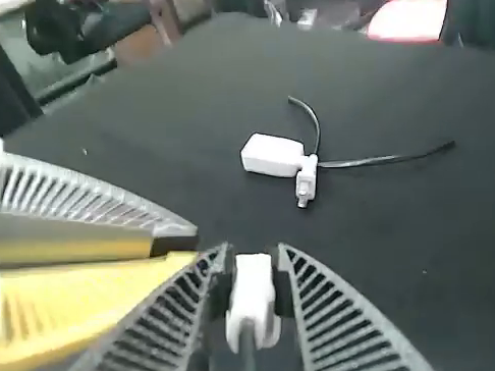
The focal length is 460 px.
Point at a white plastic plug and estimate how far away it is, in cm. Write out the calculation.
Location: (254, 292)
Opposite edges: (230, 303), (274, 303)
Span in pixels = 274 - 230 = 44 px
Real span: about 1.1 cm
Distance from the camera = focal length * real span / span in pixels = 460 * 1.1 / 44 = 11.5 cm
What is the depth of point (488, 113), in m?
0.383
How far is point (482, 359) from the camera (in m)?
0.237
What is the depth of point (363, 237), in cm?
31.0
